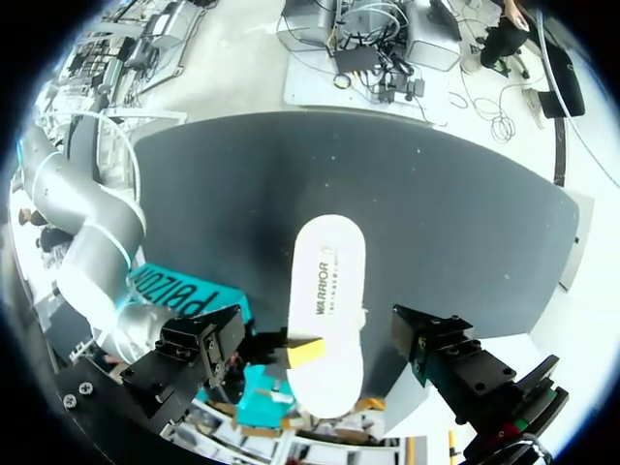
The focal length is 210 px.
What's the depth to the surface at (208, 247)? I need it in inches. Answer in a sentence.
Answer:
The surface at (208, 247) sits 15.2 in from the camera.
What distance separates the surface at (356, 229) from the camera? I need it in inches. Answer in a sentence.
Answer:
The camera sees the surface at (356, 229) at a depth of 7.2 in.
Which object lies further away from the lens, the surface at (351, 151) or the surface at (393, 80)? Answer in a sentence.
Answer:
Between the surface at (351, 151) and the surface at (393, 80), the greater distance from the camera belongs to the surface at (393, 80).
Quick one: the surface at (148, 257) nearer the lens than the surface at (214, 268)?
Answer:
No.
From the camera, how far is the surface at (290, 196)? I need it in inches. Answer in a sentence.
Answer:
The surface at (290, 196) lies at roughly 12.3 in from the camera.
